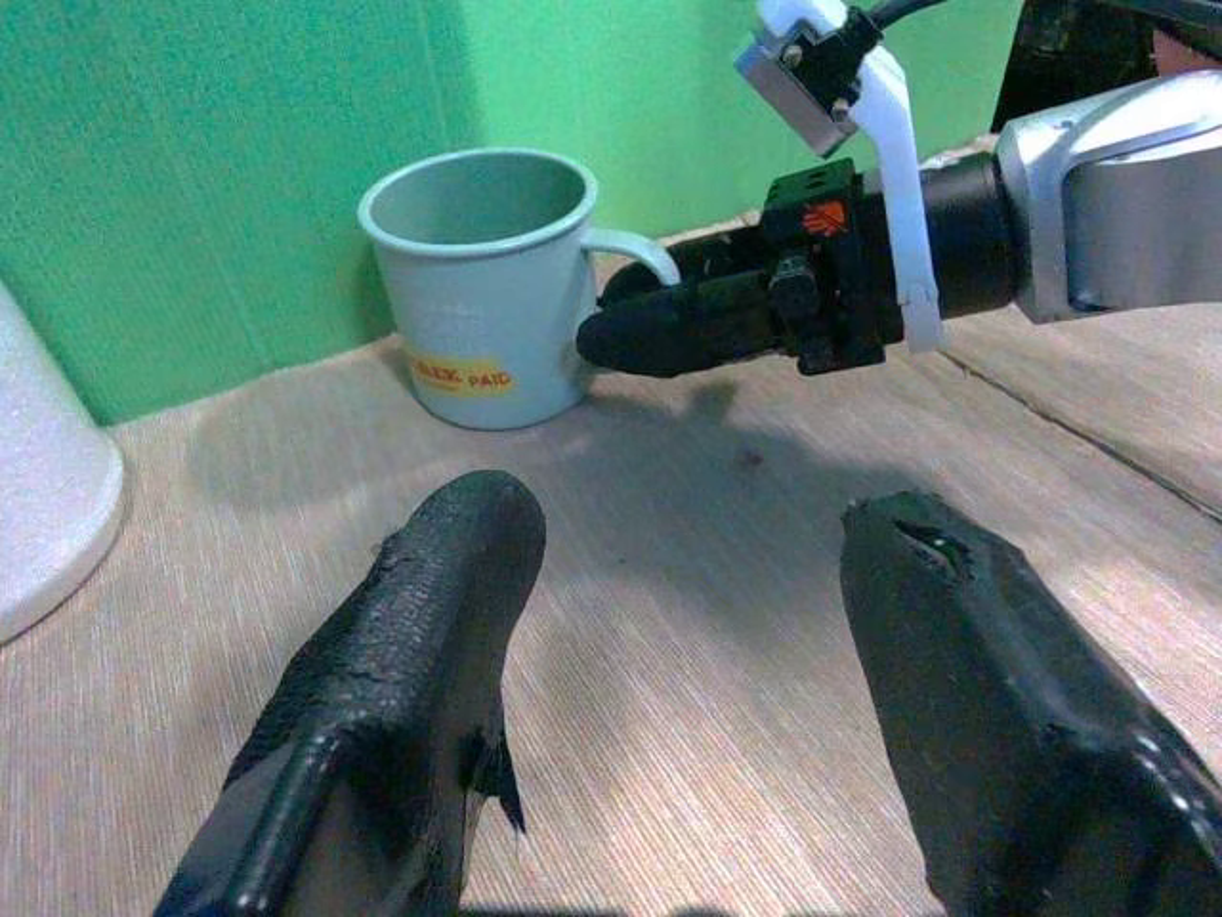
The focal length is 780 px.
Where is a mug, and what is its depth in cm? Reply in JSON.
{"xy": [485, 289], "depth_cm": 27.1}
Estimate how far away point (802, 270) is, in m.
0.223
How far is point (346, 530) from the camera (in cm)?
27.5
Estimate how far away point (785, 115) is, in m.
0.205
